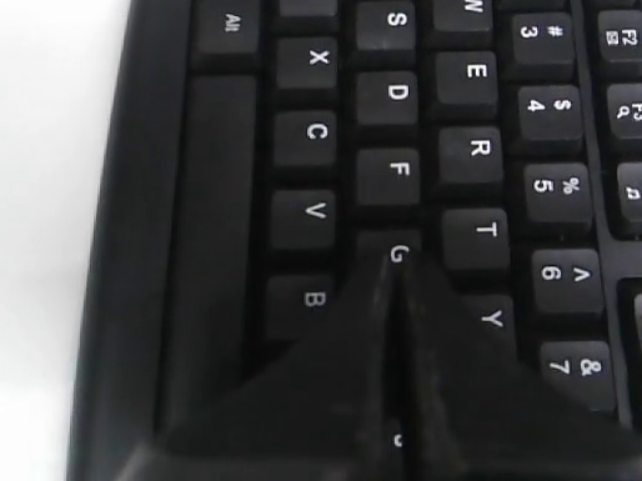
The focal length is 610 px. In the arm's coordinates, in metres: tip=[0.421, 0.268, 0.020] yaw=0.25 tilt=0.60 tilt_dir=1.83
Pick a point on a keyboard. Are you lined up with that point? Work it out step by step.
Keyboard: pixel (395, 93)
Where the gripper would land if lowered straight down: (393, 326)
Error right in the picture ≈ 0.000 m
Error up in the picture ≈ 0.053 m
Picture right, in the arm's axes = (cos(yaw), sin(yaw)) = (cos(0.25), sin(0.25)) = (0.969, 0.247)
Picture up, in the arm's axes = (-sin(yaw), cos(yaw)) = (-0.247, 0.969)
Move = error right · picture right + error up · picture up = 0.000 · (0.969, 0.247) + 0.053 · (-0.247, 0.969) = (-0.013, 0.051) m
Target = tip + move = (0.421, 0.268) + (-0.013, 0.051) = (0.408, 0.319) m
Length of the move = √((-0.013)² + 0.051²) = 0.053 m
Lined up (within 0.02 m)? 0.053 ≥ 0.02, so no
